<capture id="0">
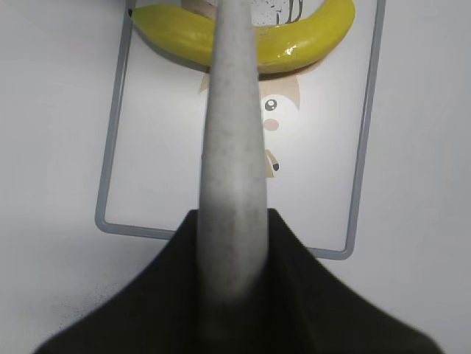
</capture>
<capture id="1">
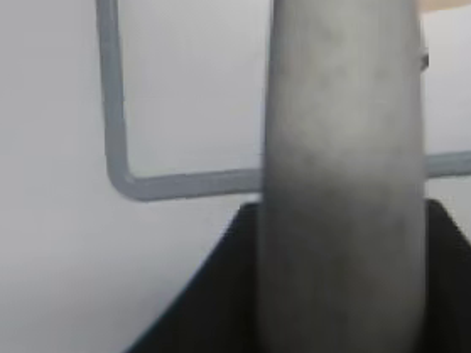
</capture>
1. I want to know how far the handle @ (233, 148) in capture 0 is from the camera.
9.3cm
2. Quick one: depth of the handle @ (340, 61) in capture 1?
8.9cm
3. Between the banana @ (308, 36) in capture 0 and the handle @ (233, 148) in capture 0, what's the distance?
22.3cm
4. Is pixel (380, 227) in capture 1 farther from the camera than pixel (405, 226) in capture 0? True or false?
False
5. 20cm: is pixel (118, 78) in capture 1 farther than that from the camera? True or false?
True
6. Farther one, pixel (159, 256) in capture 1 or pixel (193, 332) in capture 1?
Pixel (159, 256) in capture 1
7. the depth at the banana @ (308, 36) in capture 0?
28.6cm
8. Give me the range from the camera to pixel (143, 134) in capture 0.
30.6cm
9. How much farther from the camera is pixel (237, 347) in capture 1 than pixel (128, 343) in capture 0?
3.1cm
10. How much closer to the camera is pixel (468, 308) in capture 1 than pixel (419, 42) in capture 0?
23.7cm
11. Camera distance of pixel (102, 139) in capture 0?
30.7cm
